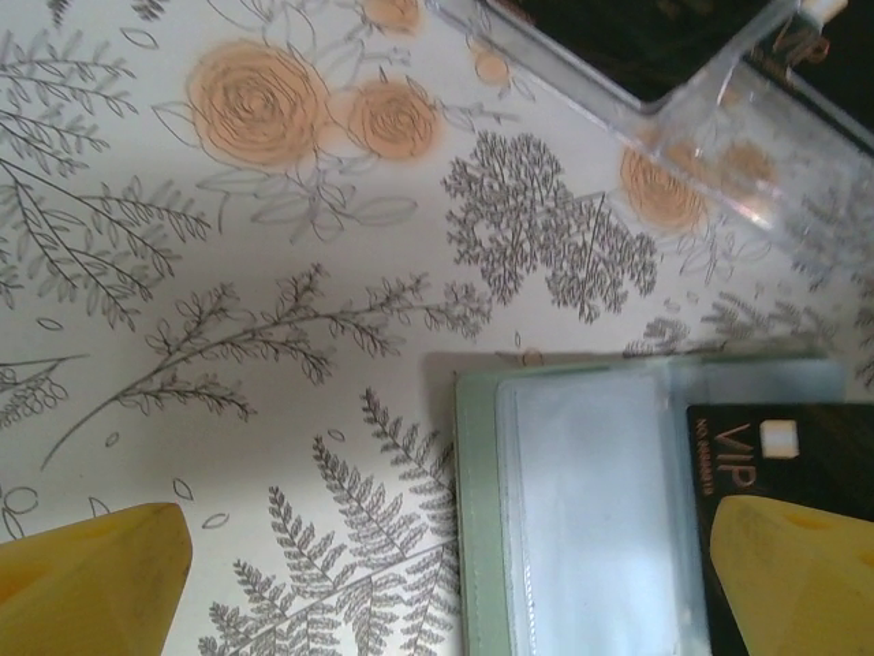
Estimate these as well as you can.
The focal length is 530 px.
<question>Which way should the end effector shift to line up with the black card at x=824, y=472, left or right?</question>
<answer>right</answer>
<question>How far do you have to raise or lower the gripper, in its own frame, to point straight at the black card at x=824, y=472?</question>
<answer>3.4 cm down</answer>
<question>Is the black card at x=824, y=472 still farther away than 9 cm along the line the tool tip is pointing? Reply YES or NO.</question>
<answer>NO</answer>
